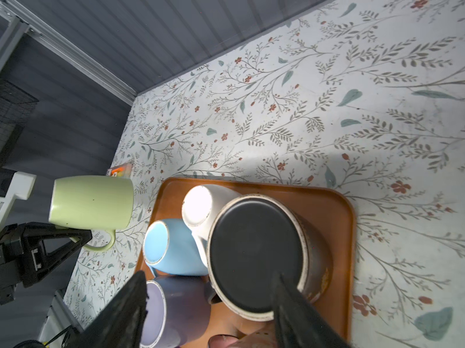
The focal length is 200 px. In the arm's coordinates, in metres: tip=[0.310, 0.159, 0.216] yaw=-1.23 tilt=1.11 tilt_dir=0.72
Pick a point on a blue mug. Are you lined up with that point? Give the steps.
Blue mug: pixel (171, 255)
Going straight down, the gripper lands at: (308, 283)
Offset right in the image ≈ -0.142 m
Offset up in the image ≈ 0.032 m
Image right, in the arm's axes = (cos(yaw), sin(yaw)) = (cos(-1.23), sin(-1.23)) = (0.334, -0.942)
Image up, in the arm's axes = (-sin(yaw), cos(yaw)) = (0.942, 0.334)
Move = offset right · image right + offset up · image up = -0.142 · (0.334, -0.942) + 0.032 · (0.942, 0.334) = (-0.017, 0.144) m
Target = tip + move = (0.310, 0.159) + (-0.017, 0.144) = (0.293, 0.303) m
Length of the move = √((-0.017)² + 0.144²) = 0.145 m
Lined up (within 0.02 m)? 0.145 ≥ 0.02, so no
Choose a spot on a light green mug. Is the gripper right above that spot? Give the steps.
Light green mug: pixel (92, 203)
Going straight down, the gripper lands at: (308, 283)
Offset right in the image ≈ -0.229 m
Offset up in the image ≈ 0.097 m
Image right, in the arm's axes = (cos(yaw), sin(yaw)) = (cos(-1.23), sin(-1.23)) = (0.334, -0.942)
Image up, in the arm's axes = (-sin(yaw), cos(yaw)) = (0.942, 0.334)
Move = offset right · image right + offset up · image up = -0.229 · (0.334, -0.942) + 0.097 · (0.942, 0.334) = (0.015, 0.248) m
Target = tip + move = (0.310, 0.159) + (0.015, 0.248) = (0.325, 0.407) m
Length of the move = √(0.015² + 0.248²) = 0.248 m
Lined up (within 0.02 m)? 0.248 ≥ 0.02, so no
